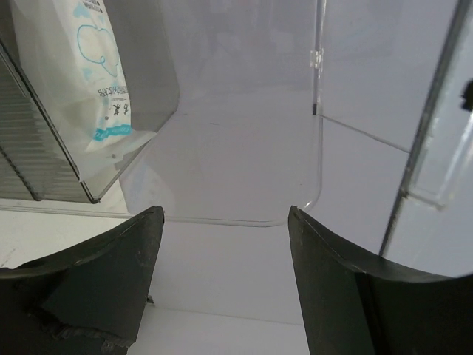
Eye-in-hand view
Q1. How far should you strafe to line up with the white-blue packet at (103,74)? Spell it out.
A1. Left by four inches.

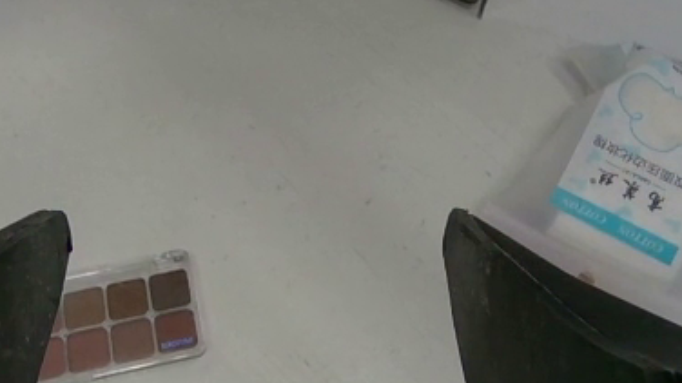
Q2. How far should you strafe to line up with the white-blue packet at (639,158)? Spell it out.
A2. Right by seven inches.

